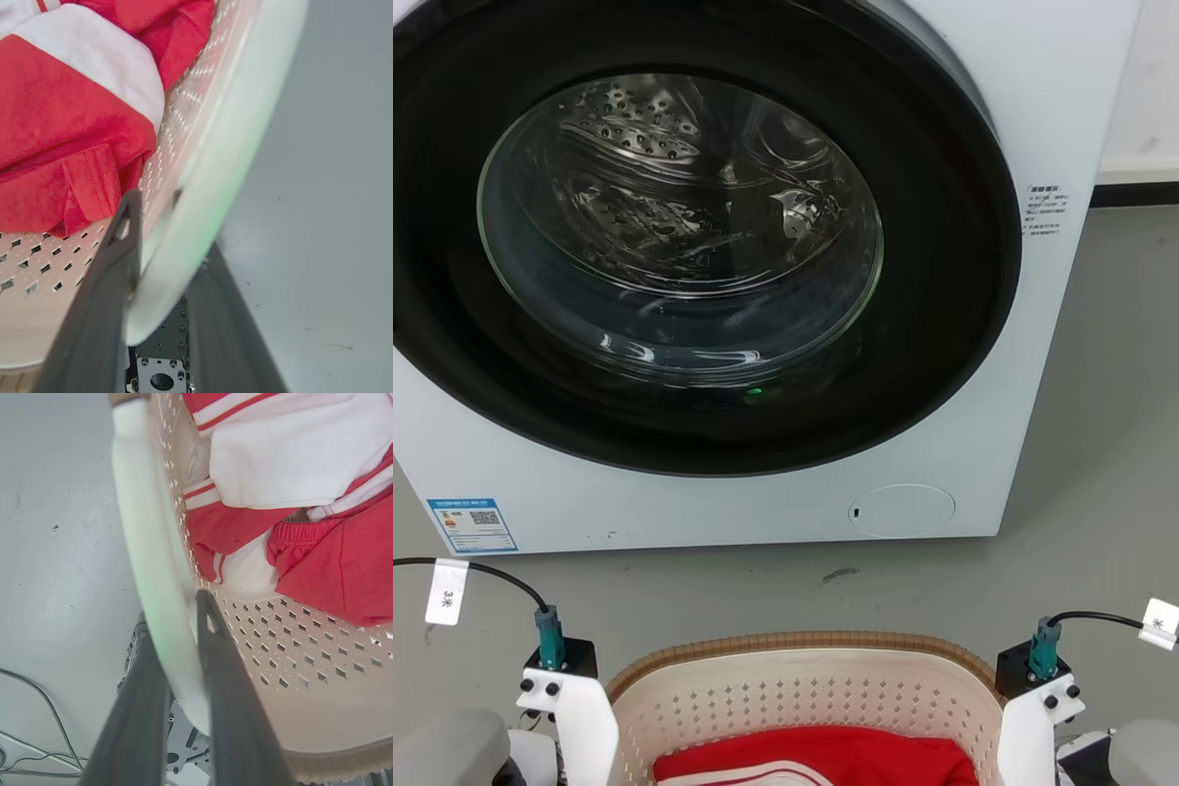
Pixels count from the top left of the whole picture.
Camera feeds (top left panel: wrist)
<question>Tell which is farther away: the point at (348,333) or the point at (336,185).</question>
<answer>The point at (348,333).</answer>
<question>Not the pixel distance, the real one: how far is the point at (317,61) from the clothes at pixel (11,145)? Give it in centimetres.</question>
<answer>About 36.8 cm.</answer>
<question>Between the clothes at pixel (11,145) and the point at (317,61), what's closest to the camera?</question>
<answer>The clothes at pixel (11,145).</answer>
